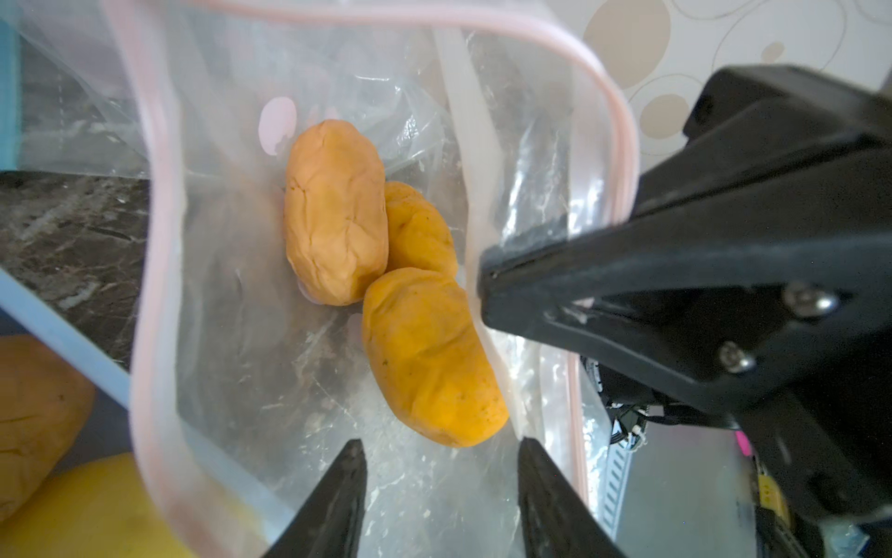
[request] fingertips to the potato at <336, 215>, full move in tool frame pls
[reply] Left by 4.6 cm; up by 4.9 cm; forward by 7.0 cm
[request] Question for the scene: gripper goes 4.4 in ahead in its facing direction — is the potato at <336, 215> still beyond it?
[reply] No
